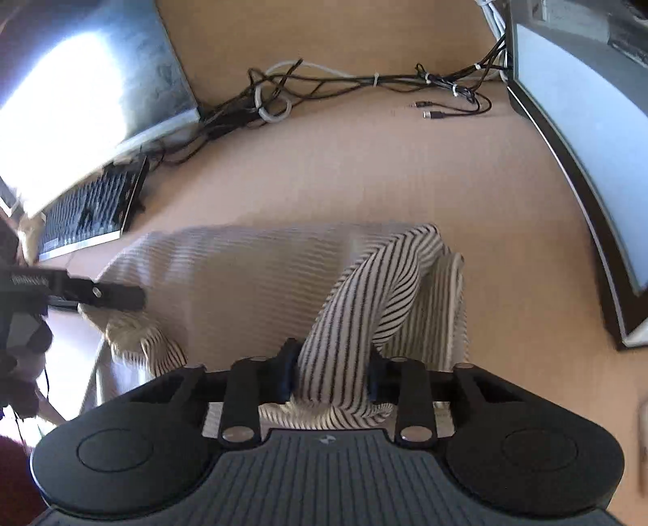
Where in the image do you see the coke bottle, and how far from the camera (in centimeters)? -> I'd need a view that shows the coke bottle, and this one doesn't.
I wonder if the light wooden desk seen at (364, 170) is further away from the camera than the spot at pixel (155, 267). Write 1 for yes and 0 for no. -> 1
